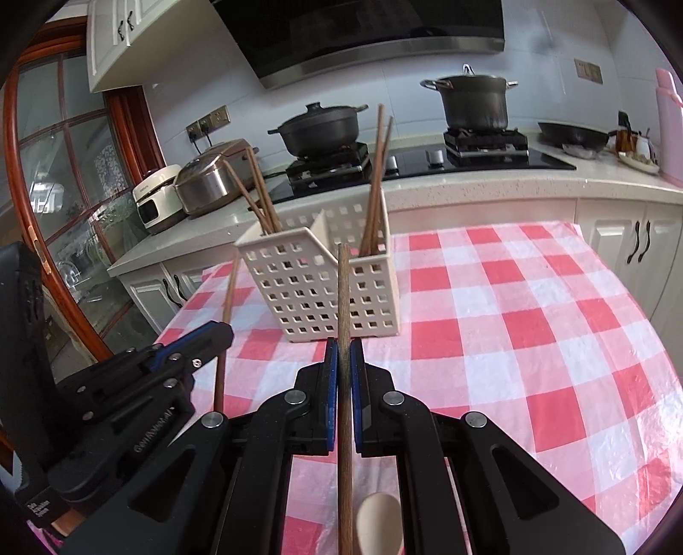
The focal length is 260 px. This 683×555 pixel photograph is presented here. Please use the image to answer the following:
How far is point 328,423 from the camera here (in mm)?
72

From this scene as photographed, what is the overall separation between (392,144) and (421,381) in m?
0.903

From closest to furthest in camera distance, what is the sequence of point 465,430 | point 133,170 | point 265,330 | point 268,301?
point 465,430, point 268,301, point 265,330, point 133,170

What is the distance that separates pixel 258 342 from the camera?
0.344 meters

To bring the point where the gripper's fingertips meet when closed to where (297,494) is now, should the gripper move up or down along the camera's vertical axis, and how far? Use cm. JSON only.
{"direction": "down", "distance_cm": 14.2}

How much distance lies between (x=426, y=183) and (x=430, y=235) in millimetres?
97

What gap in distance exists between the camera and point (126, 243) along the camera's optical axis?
1.130 m

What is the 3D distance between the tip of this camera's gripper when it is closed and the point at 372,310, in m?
0.152

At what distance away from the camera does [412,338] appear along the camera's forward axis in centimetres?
28.4

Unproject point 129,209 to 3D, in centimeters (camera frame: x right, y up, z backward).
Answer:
(-125.4, 42.6, -112.9)

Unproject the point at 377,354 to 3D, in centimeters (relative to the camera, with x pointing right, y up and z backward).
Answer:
(3.7, -7.9, -27.9)

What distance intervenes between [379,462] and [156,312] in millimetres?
1049

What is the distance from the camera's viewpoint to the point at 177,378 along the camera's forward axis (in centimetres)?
10.6

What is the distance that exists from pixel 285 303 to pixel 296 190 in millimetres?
418

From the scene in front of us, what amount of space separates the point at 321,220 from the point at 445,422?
241mm

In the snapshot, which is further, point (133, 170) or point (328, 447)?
point (133, 170)

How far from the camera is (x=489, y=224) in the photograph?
44.9cm

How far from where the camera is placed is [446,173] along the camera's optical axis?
1.549 feet

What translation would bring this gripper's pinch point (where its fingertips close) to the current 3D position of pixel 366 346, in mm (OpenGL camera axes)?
(26, -36, -163)

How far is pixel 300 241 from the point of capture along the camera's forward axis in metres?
0.237

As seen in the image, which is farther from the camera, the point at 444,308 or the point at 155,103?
the point at 155,103

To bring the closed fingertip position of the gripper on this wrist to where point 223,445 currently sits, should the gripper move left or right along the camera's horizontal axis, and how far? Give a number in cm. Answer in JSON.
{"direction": "left", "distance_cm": 3.4}

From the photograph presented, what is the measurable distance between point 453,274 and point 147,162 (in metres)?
1.518

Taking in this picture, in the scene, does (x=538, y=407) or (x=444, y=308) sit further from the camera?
(x=444, y=308)

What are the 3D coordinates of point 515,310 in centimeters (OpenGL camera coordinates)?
(20.8, -3.4, -26.8)

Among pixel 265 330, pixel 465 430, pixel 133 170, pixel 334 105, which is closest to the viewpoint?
pixel 465 430

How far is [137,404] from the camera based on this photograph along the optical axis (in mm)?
79
